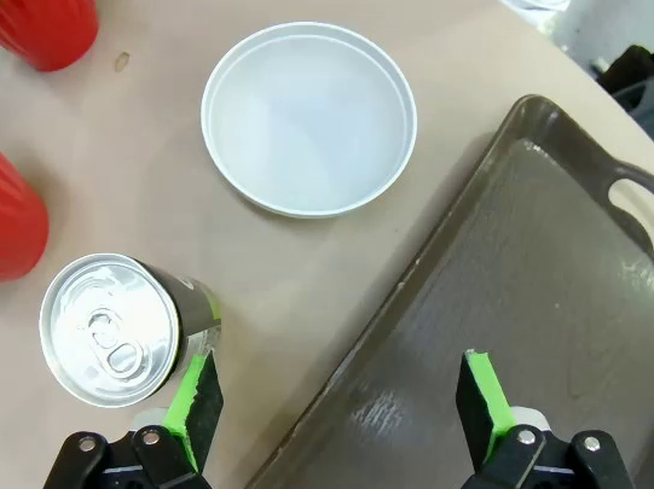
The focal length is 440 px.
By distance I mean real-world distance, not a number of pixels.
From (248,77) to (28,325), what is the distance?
204mm

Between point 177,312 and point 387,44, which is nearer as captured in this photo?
point 177,312

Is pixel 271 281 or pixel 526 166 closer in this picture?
pixel 271 281

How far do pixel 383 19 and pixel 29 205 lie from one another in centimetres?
26.5

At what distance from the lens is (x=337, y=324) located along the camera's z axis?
24.8 centimetres

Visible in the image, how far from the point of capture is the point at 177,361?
137mm

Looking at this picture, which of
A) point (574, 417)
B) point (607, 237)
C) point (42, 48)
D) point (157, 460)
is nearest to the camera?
point (157, 460)

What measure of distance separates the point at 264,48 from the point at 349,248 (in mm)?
126

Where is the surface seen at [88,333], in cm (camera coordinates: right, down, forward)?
(-7.8, 2.9, 12.7)

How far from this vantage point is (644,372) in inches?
10.48

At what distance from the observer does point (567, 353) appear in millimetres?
260

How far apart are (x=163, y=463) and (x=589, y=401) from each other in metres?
0.288

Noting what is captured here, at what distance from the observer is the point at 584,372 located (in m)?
0.259

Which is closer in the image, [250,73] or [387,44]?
[250,73]

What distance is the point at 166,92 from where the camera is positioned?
0.855ft

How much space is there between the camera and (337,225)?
10.15 inches

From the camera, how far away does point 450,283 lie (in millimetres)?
258

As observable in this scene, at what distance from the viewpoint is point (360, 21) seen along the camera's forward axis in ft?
0.936

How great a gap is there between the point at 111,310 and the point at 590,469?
14.1 cm

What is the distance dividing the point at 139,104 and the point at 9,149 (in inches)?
4.04

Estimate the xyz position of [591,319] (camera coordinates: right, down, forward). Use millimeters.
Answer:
(186, 53, 266)

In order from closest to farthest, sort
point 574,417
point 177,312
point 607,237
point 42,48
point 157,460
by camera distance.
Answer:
point 157,460 < point 177,312 < point 42,48 < point 574,417 < point 607,237

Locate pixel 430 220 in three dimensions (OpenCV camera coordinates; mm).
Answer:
(64, -15, 264)
